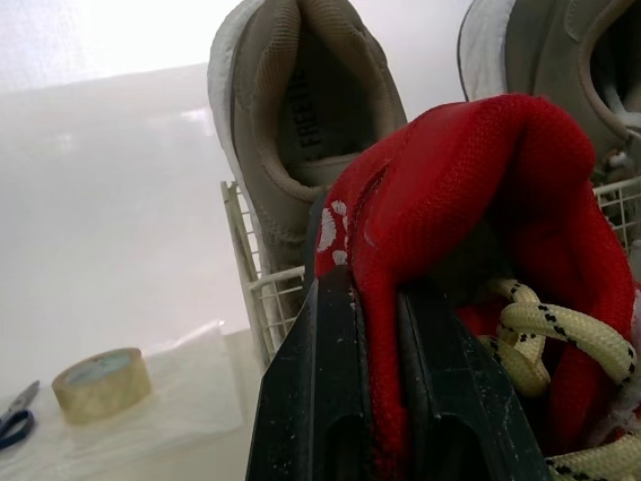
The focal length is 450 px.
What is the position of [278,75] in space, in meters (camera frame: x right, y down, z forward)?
(-0.017, -0.068, 0.184)

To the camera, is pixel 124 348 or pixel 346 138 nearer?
pixel 346 138

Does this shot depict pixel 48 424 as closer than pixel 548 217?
No

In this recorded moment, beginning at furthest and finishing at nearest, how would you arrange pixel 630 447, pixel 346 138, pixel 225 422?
pixel 225 422 → pixel 346 138 → pixel 630 447

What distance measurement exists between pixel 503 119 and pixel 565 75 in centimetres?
18.0

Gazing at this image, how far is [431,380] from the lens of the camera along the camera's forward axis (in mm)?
60

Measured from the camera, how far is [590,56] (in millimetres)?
211

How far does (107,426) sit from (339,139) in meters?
0.398

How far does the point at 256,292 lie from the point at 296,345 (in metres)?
0.134

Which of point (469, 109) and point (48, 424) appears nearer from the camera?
point (469, 109)

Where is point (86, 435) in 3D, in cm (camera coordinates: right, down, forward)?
(-23.2, 19.3, 43.6)

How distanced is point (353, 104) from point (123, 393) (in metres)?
0.414

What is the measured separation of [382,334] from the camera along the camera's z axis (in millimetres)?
70

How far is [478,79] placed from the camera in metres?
0.268

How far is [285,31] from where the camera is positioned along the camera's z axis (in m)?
0.181

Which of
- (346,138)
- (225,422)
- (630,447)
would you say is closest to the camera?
(630,447)

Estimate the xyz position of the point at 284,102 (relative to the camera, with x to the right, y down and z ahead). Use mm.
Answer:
(-16, -62, 199)

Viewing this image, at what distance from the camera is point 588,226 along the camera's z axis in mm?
80

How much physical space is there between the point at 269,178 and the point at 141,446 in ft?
1.065

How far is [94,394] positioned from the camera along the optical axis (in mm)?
463

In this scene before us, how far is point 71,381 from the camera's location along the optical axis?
0.480m

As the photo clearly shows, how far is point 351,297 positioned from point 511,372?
31 millimetres

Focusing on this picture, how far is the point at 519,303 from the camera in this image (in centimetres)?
7.8
